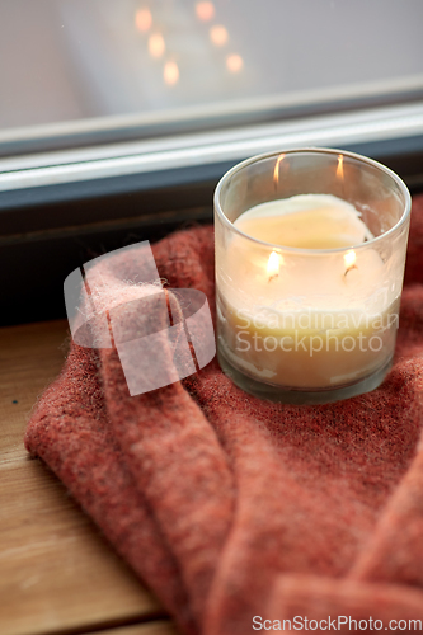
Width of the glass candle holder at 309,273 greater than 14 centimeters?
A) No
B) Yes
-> A
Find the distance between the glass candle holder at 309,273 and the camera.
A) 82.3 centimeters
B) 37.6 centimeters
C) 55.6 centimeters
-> B
